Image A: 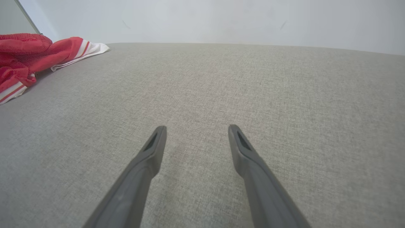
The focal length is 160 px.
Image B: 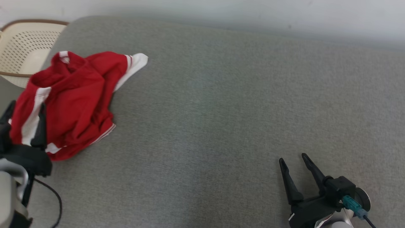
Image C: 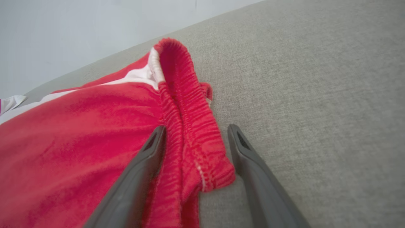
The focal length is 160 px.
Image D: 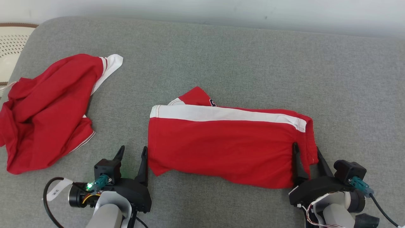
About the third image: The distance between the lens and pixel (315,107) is 8.7 centimeters.
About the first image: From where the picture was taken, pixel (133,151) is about 13.4 centimeters away.
